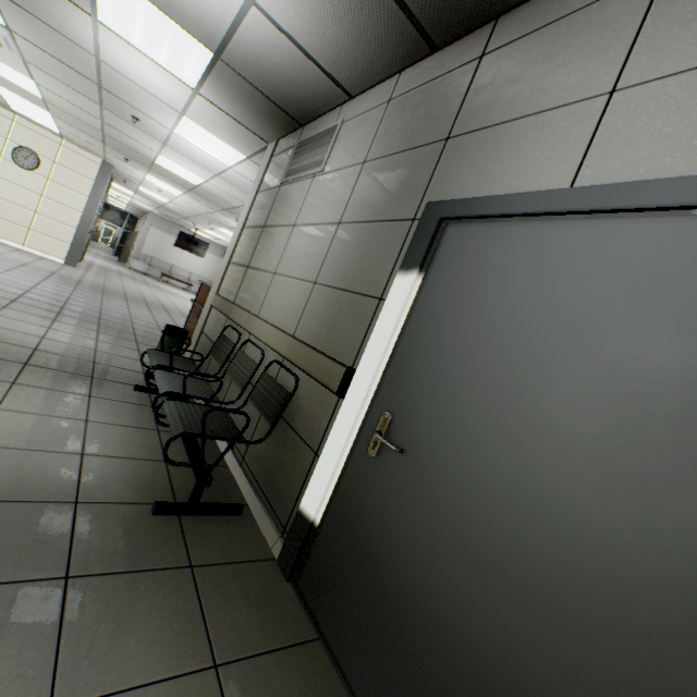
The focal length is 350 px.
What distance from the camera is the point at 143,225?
20359mm

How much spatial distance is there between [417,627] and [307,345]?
161 cm

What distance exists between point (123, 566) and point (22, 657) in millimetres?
455

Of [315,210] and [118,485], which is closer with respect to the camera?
[118,485]

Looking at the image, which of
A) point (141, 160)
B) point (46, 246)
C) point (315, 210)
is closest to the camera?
point (315, 210)

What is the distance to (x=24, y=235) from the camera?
982 cm

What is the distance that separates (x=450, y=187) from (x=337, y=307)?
97 cm

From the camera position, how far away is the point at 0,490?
1.71 m

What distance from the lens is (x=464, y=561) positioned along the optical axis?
1223mm

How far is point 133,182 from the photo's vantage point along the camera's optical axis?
39.3 ft

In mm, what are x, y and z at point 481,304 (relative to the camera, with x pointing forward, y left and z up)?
(1472, -563, 186)

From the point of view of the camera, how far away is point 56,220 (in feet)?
33.1

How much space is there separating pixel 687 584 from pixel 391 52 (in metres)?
3.12

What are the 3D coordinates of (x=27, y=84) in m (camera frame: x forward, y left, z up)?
(6.33, 5.83, 4.80)

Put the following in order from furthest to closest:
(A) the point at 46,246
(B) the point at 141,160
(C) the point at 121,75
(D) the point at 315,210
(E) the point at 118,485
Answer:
(A) the point at 46,246 > (B) the point at 141,160 > (C) the point at 121,75 > (D) the point at 315,210 > (E) the point at 118,485

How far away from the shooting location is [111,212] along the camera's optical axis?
2444cm

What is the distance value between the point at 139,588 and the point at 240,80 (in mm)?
4237

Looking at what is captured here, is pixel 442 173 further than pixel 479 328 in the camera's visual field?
Yes

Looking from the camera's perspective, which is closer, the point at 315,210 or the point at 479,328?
the point at 479,328

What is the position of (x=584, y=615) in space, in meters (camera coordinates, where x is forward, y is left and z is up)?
(0.95, -0.64, -0.73)

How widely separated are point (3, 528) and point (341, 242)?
2.36 meters

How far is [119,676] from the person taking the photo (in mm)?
1174

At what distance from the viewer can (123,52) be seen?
390 cm
